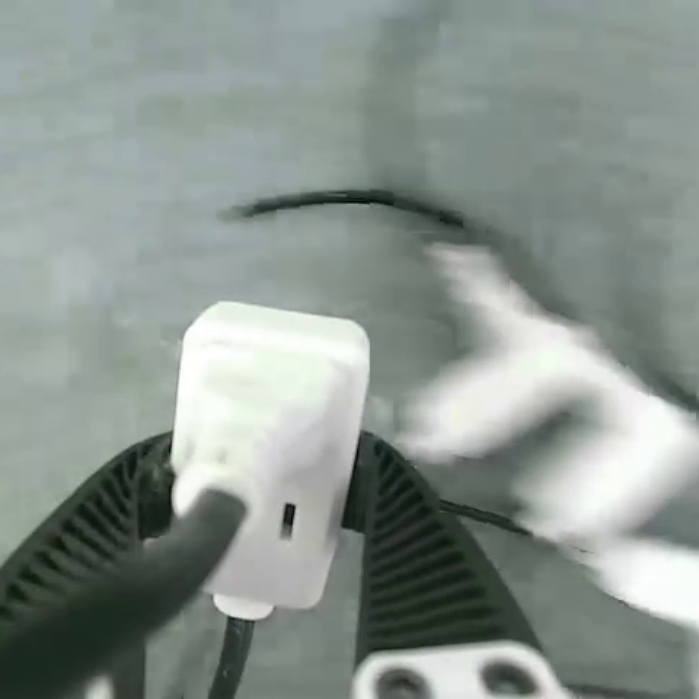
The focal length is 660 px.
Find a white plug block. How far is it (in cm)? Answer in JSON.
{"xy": [271, 393], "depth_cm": 11.5}
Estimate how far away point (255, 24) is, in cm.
23.0
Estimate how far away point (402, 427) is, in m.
0.227
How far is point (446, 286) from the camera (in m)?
0.229
